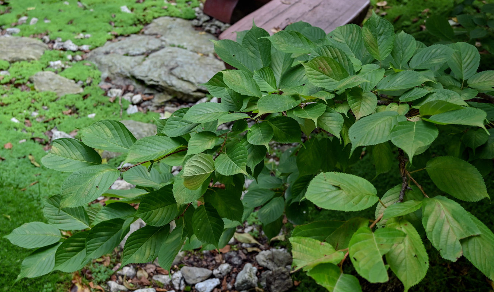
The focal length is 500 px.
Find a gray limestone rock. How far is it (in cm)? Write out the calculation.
Location: (177, 71)
Edges: (132, 69), (223, 68)
Span in the image = sqrt((223 - 132)**2 + (69 - 68)**2) = 91 px
True span ~ 37.7 cm
Distance = focal length * true span / span in the image = 500 * 37.7 / 91 = 207.1 cm
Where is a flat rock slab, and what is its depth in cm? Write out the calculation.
Location: (161, 60)
Edges: (87, 59), (222, 62)
Span in the image = sqrt((222 - 87)**2 + (62 - 59)**2) = 135 px
True span ~ 58.0 cm
Distance = focal length * true span / span in the image = 500 * 58.0 / 135 = 214.8 cm
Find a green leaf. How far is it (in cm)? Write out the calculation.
Location: (341, 191)
Edges: (307, 188), (376, 195)
Span in the image = sqrt((376 - 307)**2 + (195 - 188)**2) = 69 px
True span ~ 9.6 cm
Distance = focal length * true span / span in the image = 500 * 9.6 / 69 = 69.6 cm
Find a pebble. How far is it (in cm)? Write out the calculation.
Location: (195, 274)
Edges: (182, 273), (211, 274)
Span in the image = sqrt((211 - 182)**2 + (274 - 273)**2) = 29 px
True span ~ 8.0 cm
Distance = focal length * true span / span in the image = 500 * 8.0 / 29 = 137.9 cm
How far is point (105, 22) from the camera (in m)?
2.44
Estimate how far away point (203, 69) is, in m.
2.07
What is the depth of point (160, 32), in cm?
236.7
